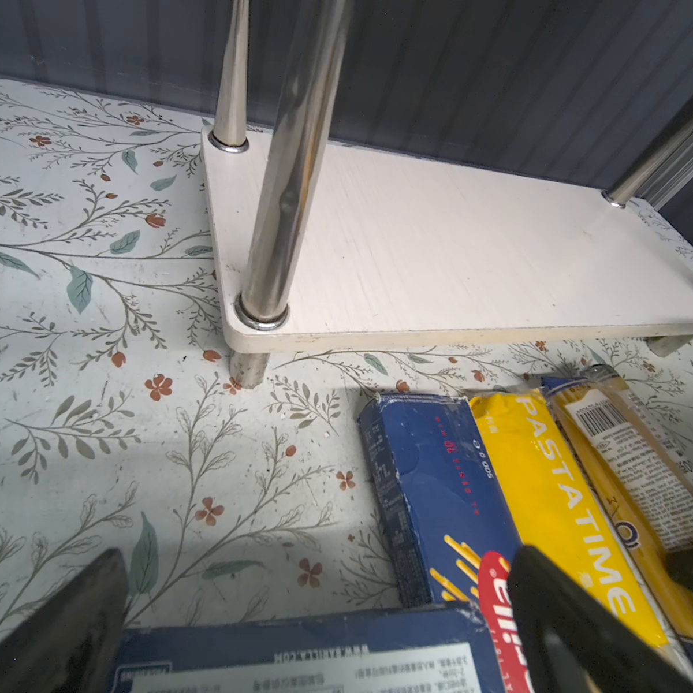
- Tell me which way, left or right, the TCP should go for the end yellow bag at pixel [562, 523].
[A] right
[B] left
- [A]
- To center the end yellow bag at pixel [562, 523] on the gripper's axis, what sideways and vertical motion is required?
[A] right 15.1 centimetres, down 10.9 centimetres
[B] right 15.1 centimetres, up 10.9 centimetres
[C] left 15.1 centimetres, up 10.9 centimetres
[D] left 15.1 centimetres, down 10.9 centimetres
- [A]
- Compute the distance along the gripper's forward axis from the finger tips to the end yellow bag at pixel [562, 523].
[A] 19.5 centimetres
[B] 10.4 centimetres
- [B]
